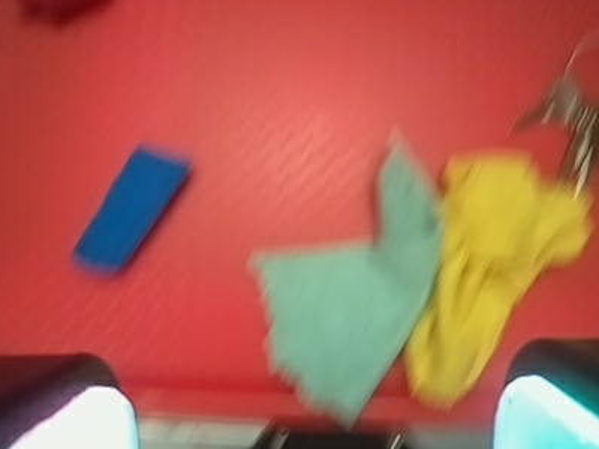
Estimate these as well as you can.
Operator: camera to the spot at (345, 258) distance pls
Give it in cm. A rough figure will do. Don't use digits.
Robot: twenty-six centimetres
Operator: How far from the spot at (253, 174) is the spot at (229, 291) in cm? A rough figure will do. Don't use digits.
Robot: six centimetres
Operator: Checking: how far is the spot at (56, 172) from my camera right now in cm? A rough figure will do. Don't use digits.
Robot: twenty-six centimetres
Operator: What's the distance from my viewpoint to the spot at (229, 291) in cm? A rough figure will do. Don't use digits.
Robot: twenty-six centimetres
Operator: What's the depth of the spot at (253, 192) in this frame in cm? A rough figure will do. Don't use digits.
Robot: twenty-seven centimetres
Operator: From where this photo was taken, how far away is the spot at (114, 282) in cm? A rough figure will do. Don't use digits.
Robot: twenty-six centimetres
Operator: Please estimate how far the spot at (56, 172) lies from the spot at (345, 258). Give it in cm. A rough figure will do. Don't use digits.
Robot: sixteen centimetres
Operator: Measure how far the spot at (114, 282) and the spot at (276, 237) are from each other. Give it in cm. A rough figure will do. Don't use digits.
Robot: nine centimetres
